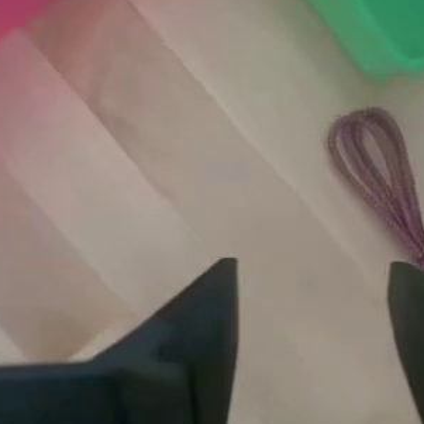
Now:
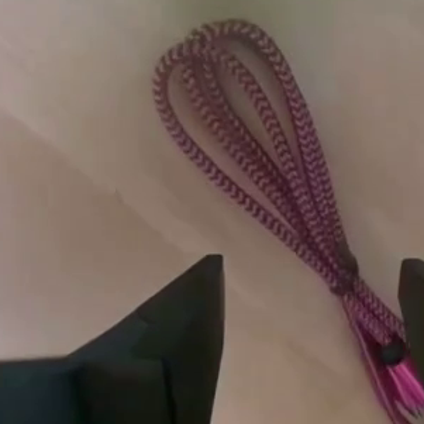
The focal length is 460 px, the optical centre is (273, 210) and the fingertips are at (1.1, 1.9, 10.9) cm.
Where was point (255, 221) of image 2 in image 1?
[375, 214]
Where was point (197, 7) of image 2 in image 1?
[357, 99]
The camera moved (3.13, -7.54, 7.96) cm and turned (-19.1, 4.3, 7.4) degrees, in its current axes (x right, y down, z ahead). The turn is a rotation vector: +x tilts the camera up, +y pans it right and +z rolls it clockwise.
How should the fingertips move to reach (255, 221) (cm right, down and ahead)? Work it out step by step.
In image 1: (375, 214)
Lens distortion: small
Without the rotation = (375, 214) rotated by (19.1, -4.3, -7.4) degrees = (333, 45)
Disparity in y = 45 − 221 = -176 px
Pixels from centre = 45 − 210 = -165 px
Depth = (focal length × move down − pixels from centre × move ahead) / disparity = (460 × (-7.54) − (-165) × 7.96) / (-176) = (-3468.4 − (-1313.4)) / (-176) = -2155 / (-176) = 12.2 cm
Right of the camera = (x − centre x) × depth / focal length = (255 − 273) × 12.2 / 460 = -0.5 cm
Down from the camera = (y − centre y) × depth / focal length = (221 − 210) × 12.2 / 460 = 0.3 cm
From the fingertips = (right, down, depth) − fingertips = (-0.5, 0.3, 12.2) − (1.1, 1.9, 10.9) = (-1.6, -1.6, 1.3) cm
Would the fingertips close on that exact spot? no
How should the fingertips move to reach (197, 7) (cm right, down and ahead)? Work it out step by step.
In image 1: (357, 99)
Lens distortion: small
Without the rotation = (357, 99) rotated by (19.1, -4.3, -7.4) degrees = (304, -92)
Disparity in x = 304 − 197 = 107 px
Pixels from centre = 304 − 273 = 31 px
Depth = (focal length × move right − pixels from centre × move ahead) / disparity = (460 × 3.13 − 31 × 7.96) / 107 = (1439.8 − 246.76) / 107 = 1193.04 / 107 = 11.1 cm
Right of the camera = (x − centre x) × depth / focal length = (197 − 273) × 11.1 / 460 = -1.8 cm
Down from the camera = (y − centre y) × depth / focal length = (7 − 210) × 11.1 / 460 = -4.9 cm
From the fingertips = (right, down, depth) − fingertips = (-1.8, -4.9, 11.1) − (1.1, 1.9, 10.9) = (-2.9, -6.8, 0.2) cm
Would the fingertips close on that exact spot? no
